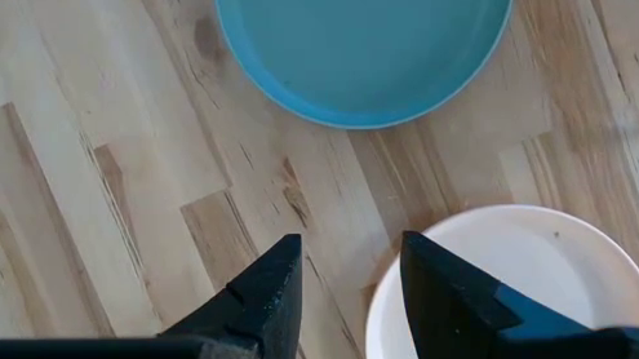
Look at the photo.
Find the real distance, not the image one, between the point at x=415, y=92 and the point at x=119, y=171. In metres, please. Around 0.219 metres, point to point.
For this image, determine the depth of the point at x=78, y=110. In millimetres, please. Its depth is about 303 millimetres.
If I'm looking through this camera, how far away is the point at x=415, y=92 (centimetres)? I'd estimate 28.1 centimetres.
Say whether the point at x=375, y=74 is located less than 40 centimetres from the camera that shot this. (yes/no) yes
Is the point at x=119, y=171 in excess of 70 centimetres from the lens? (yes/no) no
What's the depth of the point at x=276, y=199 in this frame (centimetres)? The point at x=276, y=199 sits about 29.8 centimetres away.
